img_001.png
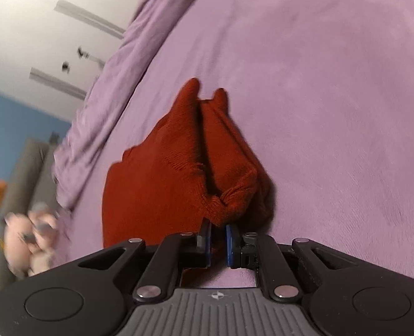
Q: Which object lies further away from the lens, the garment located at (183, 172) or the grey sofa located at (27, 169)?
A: The grey sofa
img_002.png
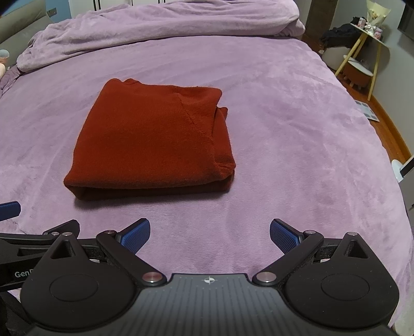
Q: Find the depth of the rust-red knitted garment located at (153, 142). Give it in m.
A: 0.240 m
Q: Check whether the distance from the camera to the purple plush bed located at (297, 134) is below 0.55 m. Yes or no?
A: Yes
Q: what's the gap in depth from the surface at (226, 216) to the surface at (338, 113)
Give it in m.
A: 0.148 m
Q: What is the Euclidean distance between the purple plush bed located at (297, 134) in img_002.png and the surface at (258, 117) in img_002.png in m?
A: 0.081 m
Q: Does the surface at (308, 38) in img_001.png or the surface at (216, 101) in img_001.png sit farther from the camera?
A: The surface at (216, 101) in img_001.png
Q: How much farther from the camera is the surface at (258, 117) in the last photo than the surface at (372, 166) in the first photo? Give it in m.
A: 0.241 m
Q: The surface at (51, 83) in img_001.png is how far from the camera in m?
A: 1.914 m
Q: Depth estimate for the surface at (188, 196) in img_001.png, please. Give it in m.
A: 0.174 m
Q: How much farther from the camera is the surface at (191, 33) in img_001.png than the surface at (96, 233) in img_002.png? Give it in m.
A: 0.269 m
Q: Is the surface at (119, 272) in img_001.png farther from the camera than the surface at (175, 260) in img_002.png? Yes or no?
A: No
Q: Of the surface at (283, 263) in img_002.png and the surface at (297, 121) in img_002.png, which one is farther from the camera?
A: The surface at (297, 121) in img_002.png
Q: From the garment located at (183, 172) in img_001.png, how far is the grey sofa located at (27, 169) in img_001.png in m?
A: 1.878 m
